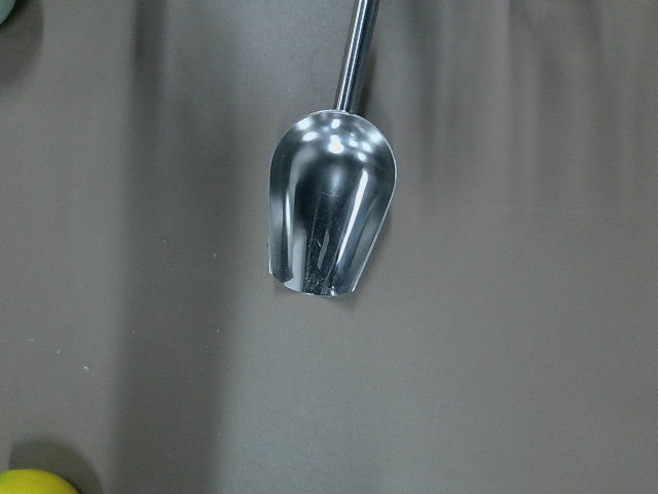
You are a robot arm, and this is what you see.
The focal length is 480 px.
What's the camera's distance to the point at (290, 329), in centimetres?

40.2 cm.

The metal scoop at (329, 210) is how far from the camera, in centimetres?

37.4 cm.

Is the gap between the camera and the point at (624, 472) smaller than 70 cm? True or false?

True.

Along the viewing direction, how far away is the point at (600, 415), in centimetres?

40.5 cm.

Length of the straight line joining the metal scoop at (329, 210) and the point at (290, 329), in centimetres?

10.8 cm.

